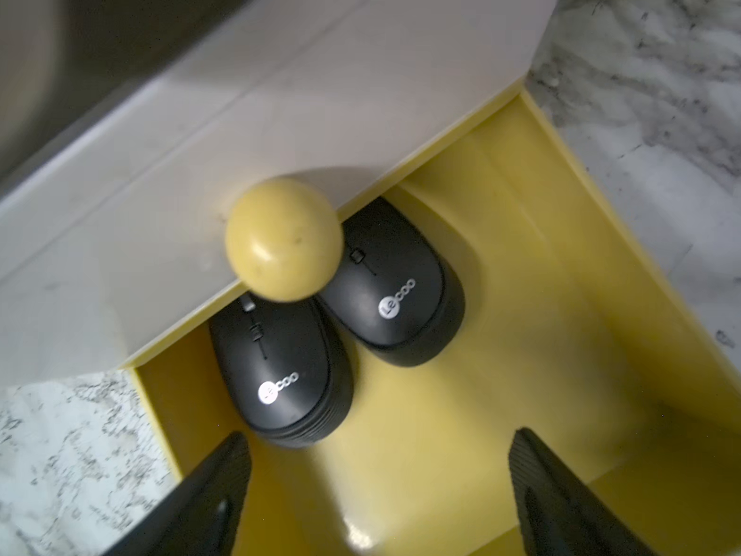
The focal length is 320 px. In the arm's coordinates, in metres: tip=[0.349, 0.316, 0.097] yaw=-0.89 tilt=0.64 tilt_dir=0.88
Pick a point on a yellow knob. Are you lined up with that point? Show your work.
Yellow knob: at (282, 237)
Where the gripper would land, going straight down: (397, 401)
Offset right in the picture ~ -0.015 m
Offset up in the picture ~ 0.053 m
Picture right, in the arm's axes = (cos(yaw), sin(yaw)) = (cos(-0.89), sin(-0.89)) = (0.629, -0.777)
Picture up, in the arm's axes = (-sin(yaw), cos(yaw)) = (0.777, 0.629)
Move = offset right * picture right + offset up * picture up = -0.015 * (0.629, -0.777) + 0.053 * (0.777, 0.629) = (0.032, 0.045) m
New position = tip + move = (0.349, 0.316) + (0.032, 0.045) = (0.381, 0.361) m
Distance to move = sqrt(0.032**2 + 0.045**2) = 0.055 m
Lined up (within 0.02 m)? 0.055 >= 0.02, so no
